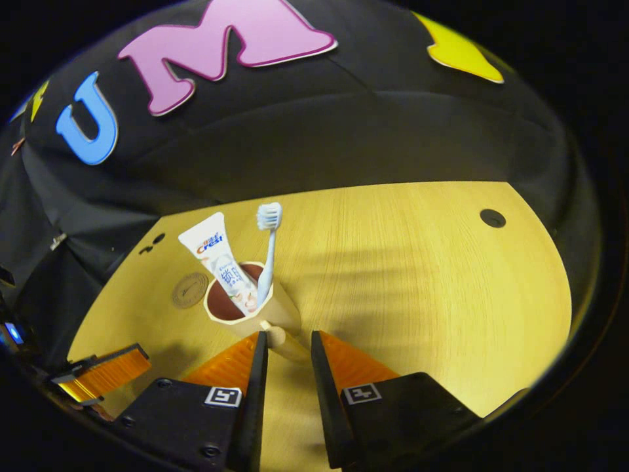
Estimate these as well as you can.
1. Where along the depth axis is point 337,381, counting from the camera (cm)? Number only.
7.7
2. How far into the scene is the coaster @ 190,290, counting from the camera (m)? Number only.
0.332
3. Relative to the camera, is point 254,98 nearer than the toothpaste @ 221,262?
no
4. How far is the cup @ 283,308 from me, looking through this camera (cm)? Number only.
18.7
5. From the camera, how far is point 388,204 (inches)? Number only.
14.6
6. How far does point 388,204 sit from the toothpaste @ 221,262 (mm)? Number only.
310
